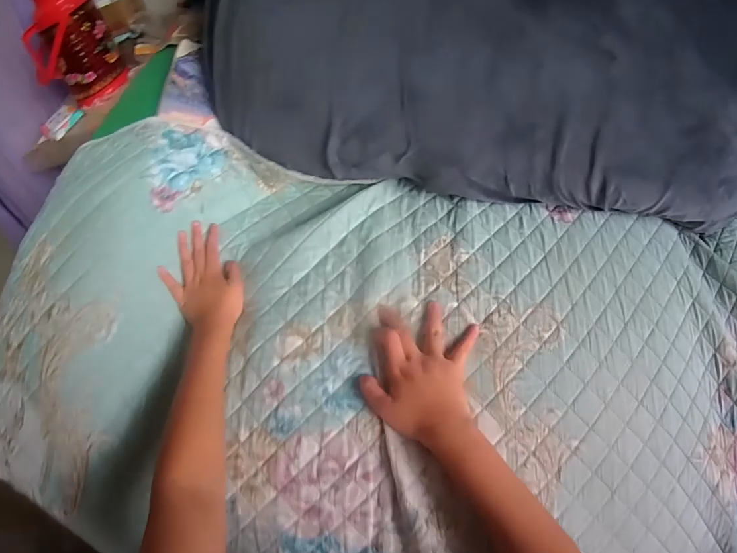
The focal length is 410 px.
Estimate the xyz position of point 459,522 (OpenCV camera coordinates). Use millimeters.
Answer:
(87, 233, 331)

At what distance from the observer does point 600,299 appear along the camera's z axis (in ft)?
1.439

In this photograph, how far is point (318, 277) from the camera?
19.22 inches

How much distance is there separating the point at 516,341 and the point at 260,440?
295 millimetres

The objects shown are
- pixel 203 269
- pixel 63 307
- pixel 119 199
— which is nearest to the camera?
pixel 63 307

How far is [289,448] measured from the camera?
384 mm

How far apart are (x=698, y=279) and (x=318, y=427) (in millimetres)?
561

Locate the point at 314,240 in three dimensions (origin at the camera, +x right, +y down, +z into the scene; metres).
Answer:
(-0.067, -0.045, 0.505)

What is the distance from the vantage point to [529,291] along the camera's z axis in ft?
1.480

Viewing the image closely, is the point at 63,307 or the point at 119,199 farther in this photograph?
the point at 119,199

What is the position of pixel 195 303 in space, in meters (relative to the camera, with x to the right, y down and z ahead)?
(-0.219, 0.032, 0.482)

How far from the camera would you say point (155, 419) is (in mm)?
426

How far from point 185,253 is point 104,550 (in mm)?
399

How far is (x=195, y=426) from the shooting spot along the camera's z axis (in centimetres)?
32.3

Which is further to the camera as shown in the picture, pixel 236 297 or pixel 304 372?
pixel 236 297

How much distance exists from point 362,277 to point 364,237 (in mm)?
55

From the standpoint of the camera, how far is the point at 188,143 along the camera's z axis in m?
0.495

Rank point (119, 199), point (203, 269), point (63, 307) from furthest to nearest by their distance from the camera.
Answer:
point (203, 269), point (119, 199), point (63, 307)

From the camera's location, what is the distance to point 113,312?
1.343 ft

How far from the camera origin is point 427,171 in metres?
0.477

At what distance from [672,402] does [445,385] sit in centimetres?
28.6

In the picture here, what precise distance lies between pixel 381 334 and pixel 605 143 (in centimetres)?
34.5
